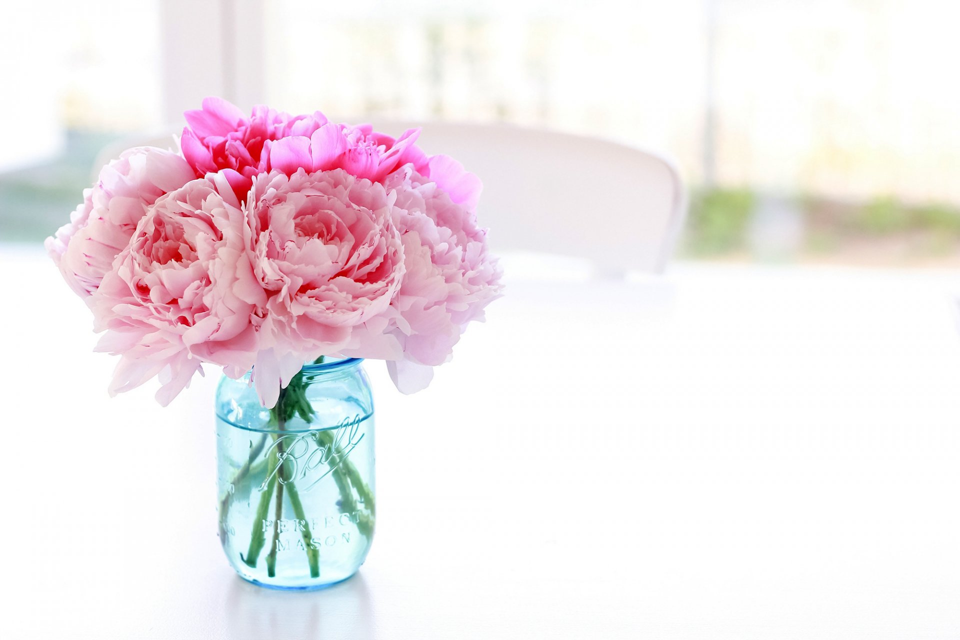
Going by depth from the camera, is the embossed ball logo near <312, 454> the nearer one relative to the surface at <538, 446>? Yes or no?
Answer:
Yes.
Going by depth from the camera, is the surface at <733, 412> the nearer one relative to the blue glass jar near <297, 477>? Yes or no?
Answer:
No.
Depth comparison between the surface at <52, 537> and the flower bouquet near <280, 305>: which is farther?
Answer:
The surface at <52, 537>.
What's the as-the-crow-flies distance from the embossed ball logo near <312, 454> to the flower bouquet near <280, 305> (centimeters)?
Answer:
About 10 cm.
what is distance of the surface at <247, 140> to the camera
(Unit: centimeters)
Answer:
About 75 cm.
